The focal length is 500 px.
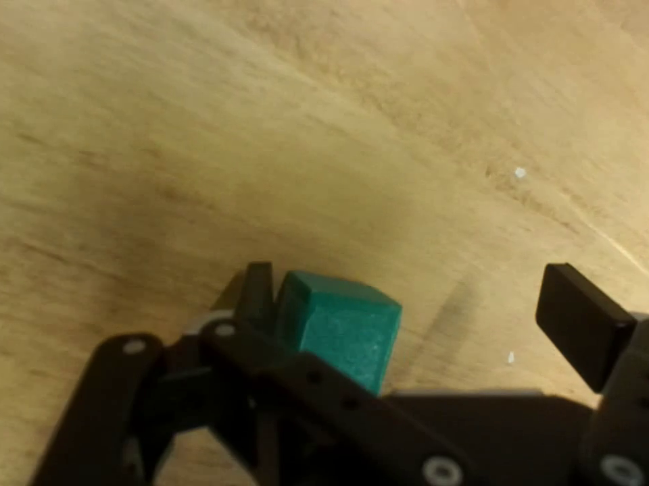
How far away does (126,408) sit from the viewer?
87 mm

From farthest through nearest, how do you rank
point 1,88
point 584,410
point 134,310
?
point 134,310
point 1,88
point 584,410

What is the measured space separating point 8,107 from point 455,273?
0.490ft

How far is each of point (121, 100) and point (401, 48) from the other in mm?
88

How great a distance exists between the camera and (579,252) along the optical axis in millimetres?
200

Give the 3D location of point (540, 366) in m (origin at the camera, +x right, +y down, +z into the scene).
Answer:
(0.089, 0.051, 0.205)

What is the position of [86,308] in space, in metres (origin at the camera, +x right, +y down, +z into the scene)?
(-0.069, 0.019, 0.144)

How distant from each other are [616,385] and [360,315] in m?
0.07

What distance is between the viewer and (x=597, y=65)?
187mm

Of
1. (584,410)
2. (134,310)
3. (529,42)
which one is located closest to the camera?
(584,410)

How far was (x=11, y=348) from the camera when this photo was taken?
13.9 centimetres

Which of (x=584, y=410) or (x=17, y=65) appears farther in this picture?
(x=17, y=65)

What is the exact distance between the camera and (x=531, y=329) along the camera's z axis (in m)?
0.20

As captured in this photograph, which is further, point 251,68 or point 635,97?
point 635,97

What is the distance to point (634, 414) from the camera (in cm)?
8.0

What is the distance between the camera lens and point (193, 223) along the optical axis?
149mm

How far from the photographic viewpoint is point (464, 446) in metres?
0.08

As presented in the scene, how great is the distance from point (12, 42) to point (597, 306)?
166 mm

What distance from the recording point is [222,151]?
148 millimetres

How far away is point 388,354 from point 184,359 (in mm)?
65

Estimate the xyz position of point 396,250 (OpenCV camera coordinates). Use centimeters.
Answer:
(2.5, 0.3, 17.3)

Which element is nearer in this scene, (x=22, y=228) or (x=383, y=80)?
(x=22, y=228)

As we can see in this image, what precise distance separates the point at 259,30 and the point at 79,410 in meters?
0.11
